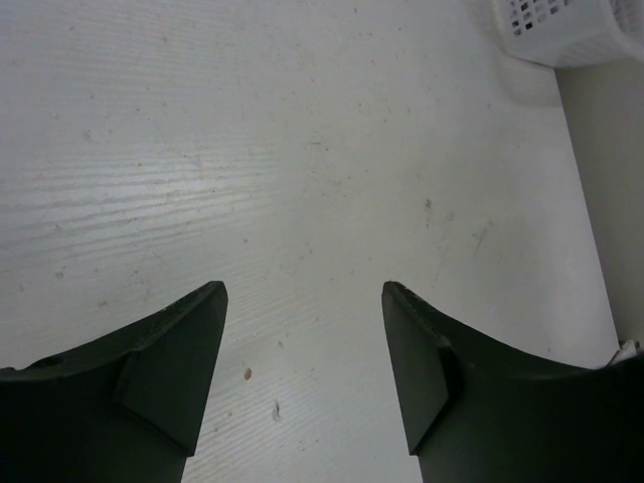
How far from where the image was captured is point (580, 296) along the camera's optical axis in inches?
19.78

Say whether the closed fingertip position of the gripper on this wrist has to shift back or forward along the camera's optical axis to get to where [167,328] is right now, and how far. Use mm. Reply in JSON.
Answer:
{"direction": "back", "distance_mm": 53}

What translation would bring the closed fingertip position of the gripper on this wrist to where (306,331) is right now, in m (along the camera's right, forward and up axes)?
(0.000, 0.081, -0.033)

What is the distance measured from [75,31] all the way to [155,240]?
99 mm

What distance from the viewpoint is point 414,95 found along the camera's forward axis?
0.33 meters

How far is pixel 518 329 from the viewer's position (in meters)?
0.39

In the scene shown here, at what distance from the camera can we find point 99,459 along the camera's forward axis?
0.225 feet

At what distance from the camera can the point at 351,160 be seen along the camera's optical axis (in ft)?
0.89

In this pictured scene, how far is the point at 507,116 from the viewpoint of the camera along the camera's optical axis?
43.8cm

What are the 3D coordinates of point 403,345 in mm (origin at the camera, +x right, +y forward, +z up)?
(26, 113, -29)

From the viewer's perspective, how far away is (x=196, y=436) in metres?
0.12

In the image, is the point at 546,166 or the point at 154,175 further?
the point at 546,166

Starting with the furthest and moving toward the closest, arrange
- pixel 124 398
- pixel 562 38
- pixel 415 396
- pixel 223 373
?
1. pixel 562 38
2. pixel 223 373
3. pixel 415 396
4. pixel 124 398

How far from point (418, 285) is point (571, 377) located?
263 mm

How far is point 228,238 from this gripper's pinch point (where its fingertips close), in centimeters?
7.3

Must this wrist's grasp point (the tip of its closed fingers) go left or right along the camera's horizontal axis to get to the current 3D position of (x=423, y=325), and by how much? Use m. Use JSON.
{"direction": "right", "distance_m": 0.031}

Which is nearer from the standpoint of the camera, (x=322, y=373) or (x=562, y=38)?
(x=322, y=373)

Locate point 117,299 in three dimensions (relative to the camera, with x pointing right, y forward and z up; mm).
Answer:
(-86, 170, -23)

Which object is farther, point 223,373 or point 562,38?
point 562,38

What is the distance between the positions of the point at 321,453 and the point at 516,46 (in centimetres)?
47.3

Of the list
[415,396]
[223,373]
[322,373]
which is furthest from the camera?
[322,373]

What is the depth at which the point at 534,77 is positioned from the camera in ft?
1.65

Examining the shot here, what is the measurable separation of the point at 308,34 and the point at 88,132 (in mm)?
161

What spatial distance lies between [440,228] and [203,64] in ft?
0.72

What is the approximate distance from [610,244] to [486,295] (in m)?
0.38

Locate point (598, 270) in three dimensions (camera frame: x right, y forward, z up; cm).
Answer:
(40.9, 55.9, -3.3)

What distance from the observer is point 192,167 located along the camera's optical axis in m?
0.20
